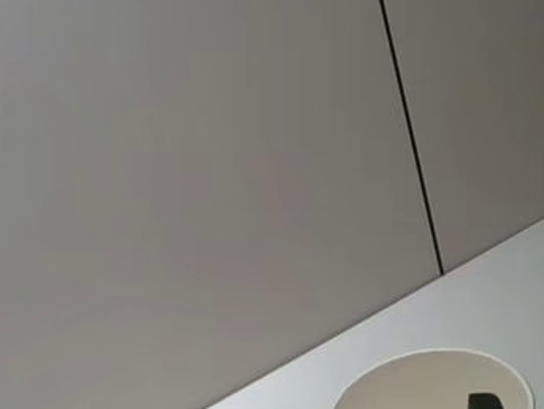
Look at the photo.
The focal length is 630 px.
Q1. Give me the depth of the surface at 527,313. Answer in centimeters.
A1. 50.4 centimeters.

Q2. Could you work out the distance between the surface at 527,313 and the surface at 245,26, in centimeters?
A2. 32.5 centimeters.

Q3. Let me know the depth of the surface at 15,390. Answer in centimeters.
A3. 44.7 centimeters.

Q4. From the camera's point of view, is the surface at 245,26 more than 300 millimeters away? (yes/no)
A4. Yes.

